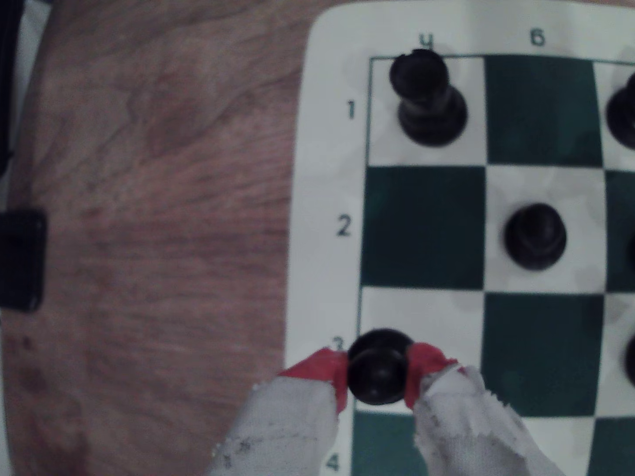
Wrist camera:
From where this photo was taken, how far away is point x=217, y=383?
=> I'd estimate 17.9cm.
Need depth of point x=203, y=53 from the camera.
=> It's roughly 19.7cm from the lens.
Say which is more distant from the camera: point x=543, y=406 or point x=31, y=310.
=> Farther: point x=31, y=310
